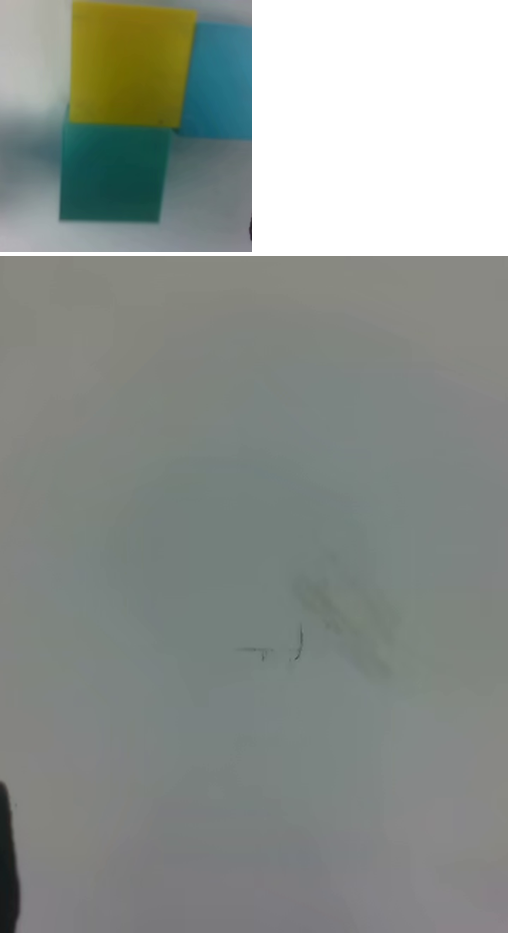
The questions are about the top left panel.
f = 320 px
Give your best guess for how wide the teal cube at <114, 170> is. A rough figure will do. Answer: Around 4 cm.
